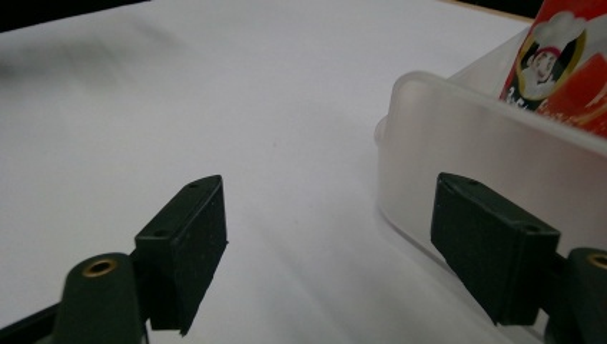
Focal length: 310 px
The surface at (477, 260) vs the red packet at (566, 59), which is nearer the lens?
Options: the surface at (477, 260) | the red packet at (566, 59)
the surface at (477, 260)
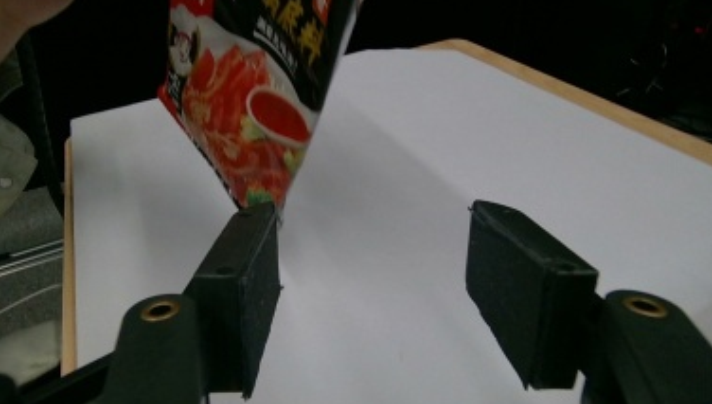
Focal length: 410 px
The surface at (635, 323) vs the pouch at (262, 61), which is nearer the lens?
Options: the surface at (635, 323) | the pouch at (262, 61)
the surface at (635, 323)
